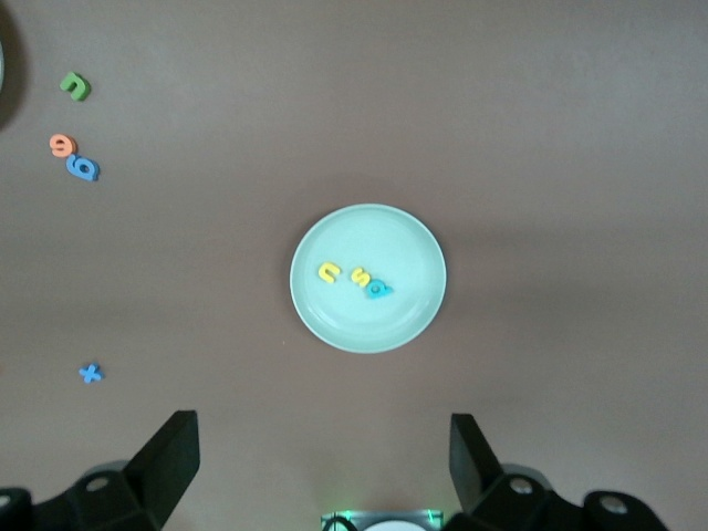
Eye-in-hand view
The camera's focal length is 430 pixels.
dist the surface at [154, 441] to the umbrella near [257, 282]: can't see any umbrella
